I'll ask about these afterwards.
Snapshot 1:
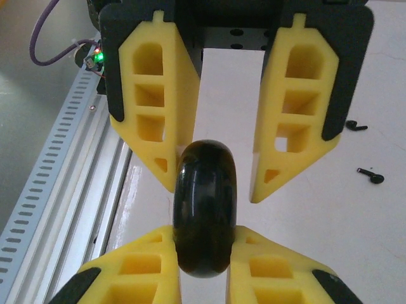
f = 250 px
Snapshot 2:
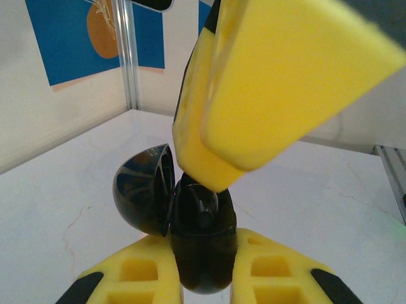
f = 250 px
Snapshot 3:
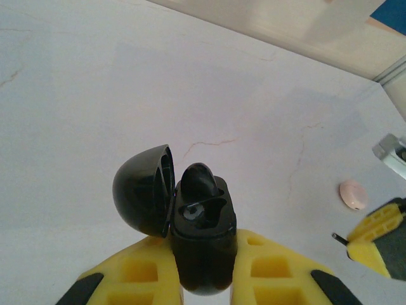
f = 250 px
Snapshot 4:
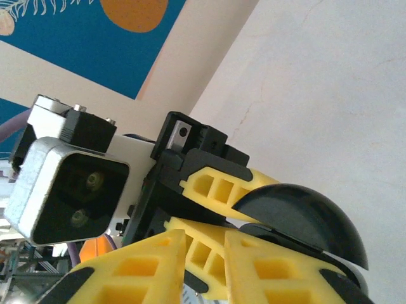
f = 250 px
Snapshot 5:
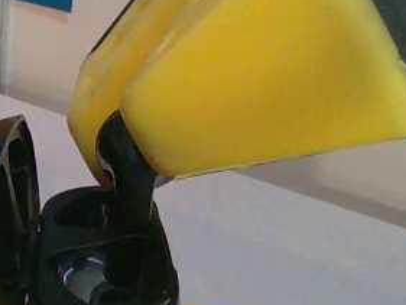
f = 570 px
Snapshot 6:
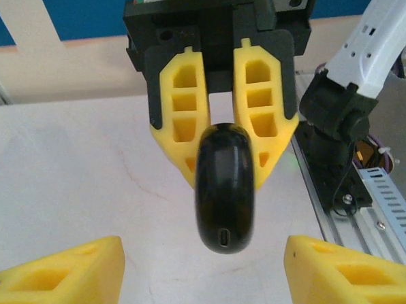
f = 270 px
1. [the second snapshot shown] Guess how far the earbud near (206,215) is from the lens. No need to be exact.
3 inches
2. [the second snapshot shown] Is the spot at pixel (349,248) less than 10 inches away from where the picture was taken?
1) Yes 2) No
2
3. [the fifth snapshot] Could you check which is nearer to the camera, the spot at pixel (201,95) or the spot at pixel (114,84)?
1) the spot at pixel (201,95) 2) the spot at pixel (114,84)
1
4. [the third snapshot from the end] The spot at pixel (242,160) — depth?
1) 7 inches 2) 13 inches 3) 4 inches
1
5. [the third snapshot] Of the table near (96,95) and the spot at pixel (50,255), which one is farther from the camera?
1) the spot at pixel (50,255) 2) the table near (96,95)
2
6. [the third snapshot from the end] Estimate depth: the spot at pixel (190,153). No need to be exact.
5 inches
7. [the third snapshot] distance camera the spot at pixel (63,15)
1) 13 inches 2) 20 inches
1
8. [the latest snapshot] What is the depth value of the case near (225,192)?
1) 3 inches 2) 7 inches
1
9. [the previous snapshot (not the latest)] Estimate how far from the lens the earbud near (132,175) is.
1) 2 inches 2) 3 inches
2
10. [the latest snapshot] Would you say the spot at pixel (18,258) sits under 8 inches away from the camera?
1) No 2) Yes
1
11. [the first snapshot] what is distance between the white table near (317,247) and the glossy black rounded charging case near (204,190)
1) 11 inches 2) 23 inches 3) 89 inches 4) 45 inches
1
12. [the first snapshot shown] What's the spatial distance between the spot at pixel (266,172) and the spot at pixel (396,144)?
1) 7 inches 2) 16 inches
2
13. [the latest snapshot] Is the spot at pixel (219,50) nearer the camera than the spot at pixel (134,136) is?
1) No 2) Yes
2
